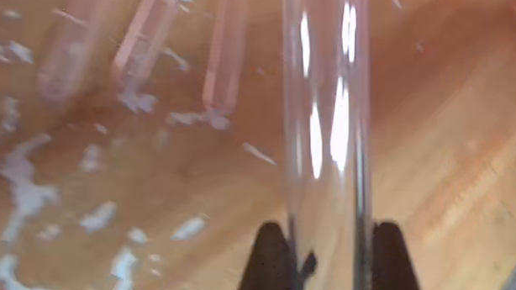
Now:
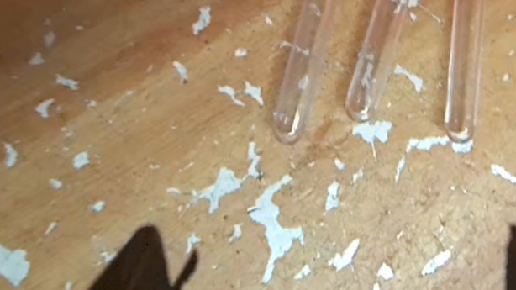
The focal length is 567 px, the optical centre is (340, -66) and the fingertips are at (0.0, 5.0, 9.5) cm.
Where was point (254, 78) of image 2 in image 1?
[23, 38]
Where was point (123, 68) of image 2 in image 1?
out of view
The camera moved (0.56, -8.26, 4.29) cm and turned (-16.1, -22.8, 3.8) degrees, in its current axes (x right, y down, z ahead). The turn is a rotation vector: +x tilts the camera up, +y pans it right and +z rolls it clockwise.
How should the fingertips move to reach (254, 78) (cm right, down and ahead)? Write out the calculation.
In image 1: (23, 38)
Lens distortion: small
With the camera's turn undone = (23, 38) rotated by (16.1, 22.8, -3.8) degrees = (281, -116)
Parallax in y = -116 - 78 = -194 px
Pixels from centre = -116 - (-66) = -50 px
Depth = (focal length × move down - pixels from centre × move ahead) / parallax = (567 × (-8.26) - (-50) × 4.29) / (-194) = (-4683.42 - (-214.5)) / (-194) = -4468.92 / (-194) = 23.0 cm
Right of the camera ≈ -3.5 cm
Down from the camera ≈ 5.5 cm
Offset = (right, down, depth) - fingertips = (-3.5, 5.5, 23.0) - (0.0, 5.0, 9.5) = (-3.5, 0.5, 13.5) cm
Is that point where the fingertips would close? no
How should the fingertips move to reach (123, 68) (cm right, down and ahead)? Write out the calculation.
In image 1: out of view, so can't triangulate
Depth by eye ≈ 22.0 cm
Right of the camera ≈ -8.5 cm
Down from the camera ≈ 4.9 cm
Offset = (right, down, depth) - fingertips = (-8.5, 4.9, 22.0) - (0.0, 5.0, 9.5) = (-8.5, -0.1, 12.5) cm
Is that point where the fingertips would close? no
